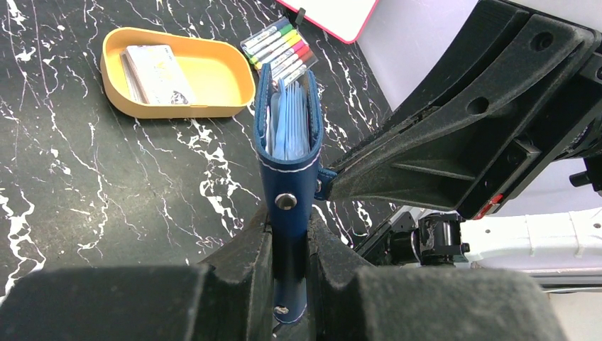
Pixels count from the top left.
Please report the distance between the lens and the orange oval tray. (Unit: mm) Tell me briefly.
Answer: Around 374 millimetres.
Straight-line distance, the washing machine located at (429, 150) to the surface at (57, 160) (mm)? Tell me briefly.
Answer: I can't spot any washing machine.
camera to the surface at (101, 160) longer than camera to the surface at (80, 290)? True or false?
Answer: True
